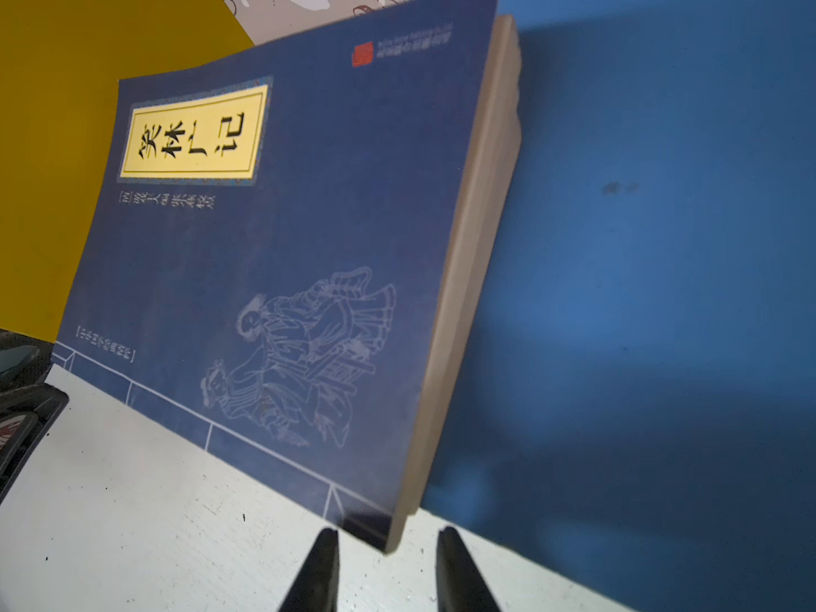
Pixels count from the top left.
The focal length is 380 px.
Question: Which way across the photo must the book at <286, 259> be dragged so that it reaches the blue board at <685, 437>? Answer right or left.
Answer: Right

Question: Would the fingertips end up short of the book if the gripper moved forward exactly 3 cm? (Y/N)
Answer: Y

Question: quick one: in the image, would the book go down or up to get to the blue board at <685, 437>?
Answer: Down

